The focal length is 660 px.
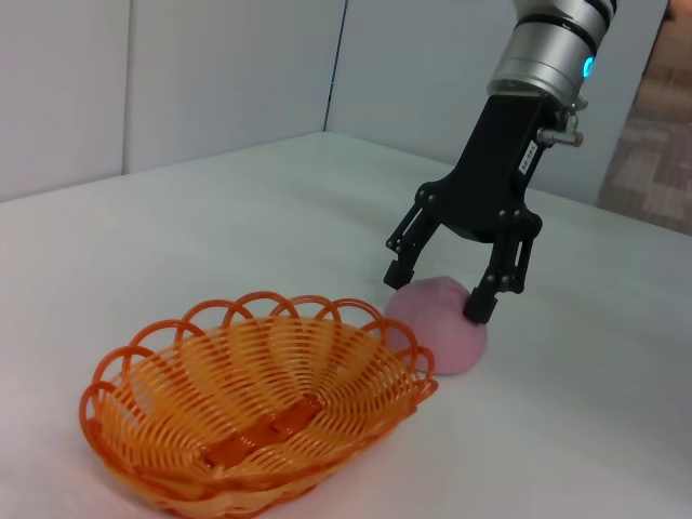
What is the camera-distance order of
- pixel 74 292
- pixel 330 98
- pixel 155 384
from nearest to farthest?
1. pixel 155 384
2. pixel 74 292
3. pixel 330 98

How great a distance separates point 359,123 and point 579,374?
1.624ft

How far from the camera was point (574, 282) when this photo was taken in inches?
20.84

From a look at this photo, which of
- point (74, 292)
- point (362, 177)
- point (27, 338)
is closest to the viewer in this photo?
point (27, 338)

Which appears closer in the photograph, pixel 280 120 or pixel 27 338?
pixel 27 338

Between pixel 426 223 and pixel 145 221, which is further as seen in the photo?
pixel 145 221

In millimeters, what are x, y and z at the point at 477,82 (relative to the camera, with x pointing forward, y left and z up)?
(745, -156, 203)

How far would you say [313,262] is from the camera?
48.2cm

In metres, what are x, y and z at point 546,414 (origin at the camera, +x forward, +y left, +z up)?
(0.356, -0.112, -0.082)

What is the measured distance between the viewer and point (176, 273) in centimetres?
43.1

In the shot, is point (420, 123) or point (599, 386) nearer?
point (599, 386)

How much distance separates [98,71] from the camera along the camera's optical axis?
510 millimetres

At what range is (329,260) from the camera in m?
0.491

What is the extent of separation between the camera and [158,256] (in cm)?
44.8

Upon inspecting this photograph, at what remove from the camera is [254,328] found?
1.091ft

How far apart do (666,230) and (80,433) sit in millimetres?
625

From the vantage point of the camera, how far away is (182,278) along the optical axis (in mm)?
426

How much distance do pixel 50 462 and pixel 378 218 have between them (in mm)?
375

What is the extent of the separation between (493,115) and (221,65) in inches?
13.47

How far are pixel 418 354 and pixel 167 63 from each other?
366 mm

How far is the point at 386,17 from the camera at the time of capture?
76.1 cm

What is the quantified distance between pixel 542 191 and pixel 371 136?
21.5 cm

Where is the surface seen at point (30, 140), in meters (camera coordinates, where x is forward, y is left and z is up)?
(0.481, 0.222, 0.089)
